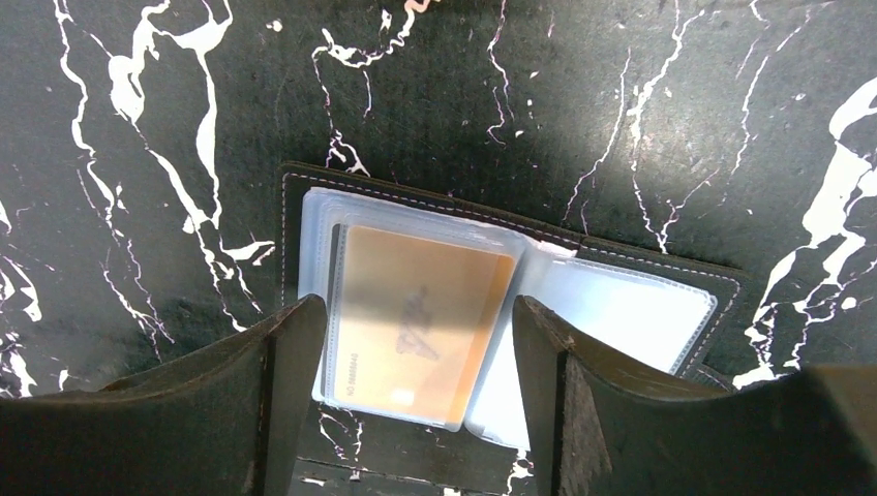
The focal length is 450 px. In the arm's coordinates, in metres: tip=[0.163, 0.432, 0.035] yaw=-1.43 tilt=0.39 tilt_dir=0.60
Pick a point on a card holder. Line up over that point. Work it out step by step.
Card holder: at (366, 229)
Going straight down, the gripper lands at: (420, 290)
Error right in the picture ≈ -0.019 m
Error up in the picture ≈ 0.022 m
Picture right, in the arm's axes = (cos(yaw), sin(yaw)) = (cos(-1.43), sin(-1.43)) = (0.140, -0.990)
Picture up, in the arm's axes = (-sin(yaw), cos(yaw)) = (0.990, 0.140)
Move = error right * picture right + error up * picture up = -0.019 * (0.140, -0.990) + 0.022 * (0.990, 0.140) = (0.019, 0.022) m
New position = tip + move = (0.163, 0.432) + (0.019, 0.022) = (0.182, 0.454) m
Distance to move = sqrt(0.019^2 + 0.022^2) = 0.029 m
Lined up already (within 0.02 m)? 0.029 >= 0.02, so no
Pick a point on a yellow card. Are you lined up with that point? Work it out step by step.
Yellow card: at (421, 293)
Going straight down, the gripper lands at: (420, 290)
Error right in the picture ≈ 0.000 m
Error up in the picture ≈ -0.001 m
Picture right, in the arm's axes = (cos(yaw), sin(yaw)) = (cos(-1.43), sin(-1.43)) = (0.140, -0.990)
Picture up, in the arm's axes = (-sin(yaw), cos(yaw)) = (0.990, 0.140)
Move = error right * picture right + error up * picture up = 0.000 * (0.140, -0.990) + (-0.001) * (0.990, 0.140) = (-0.001, 0.000) m
New position = tip + move = (0.163, 0.432) + (-0.001, 0.000) = (0.162, 0.432) m
Distance to move = sqrt((-0.001)^2 + 0.000^2) = 0.001 m
Lined up (within 0.02 m)? 0.001 < 0.02, so yes
